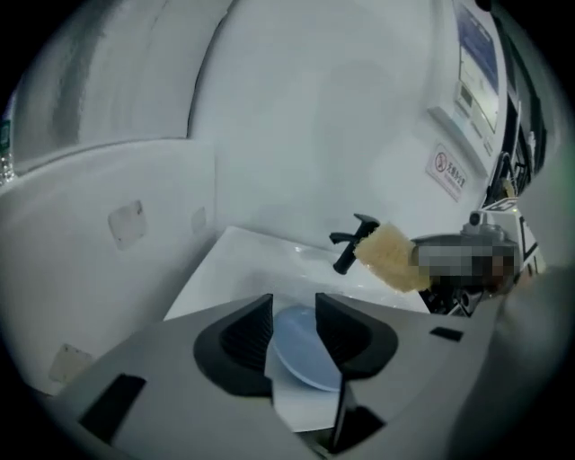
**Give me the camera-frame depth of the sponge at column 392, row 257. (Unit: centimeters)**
12.5 centimeters

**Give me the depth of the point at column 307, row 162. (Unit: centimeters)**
31.2 centimeters

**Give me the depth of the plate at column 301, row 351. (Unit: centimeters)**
23.7 centimeters

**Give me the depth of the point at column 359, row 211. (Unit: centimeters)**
36.8 centimeters

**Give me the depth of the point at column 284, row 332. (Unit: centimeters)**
26.6 centimeters

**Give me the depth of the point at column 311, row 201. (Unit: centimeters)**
36.0 centimeters

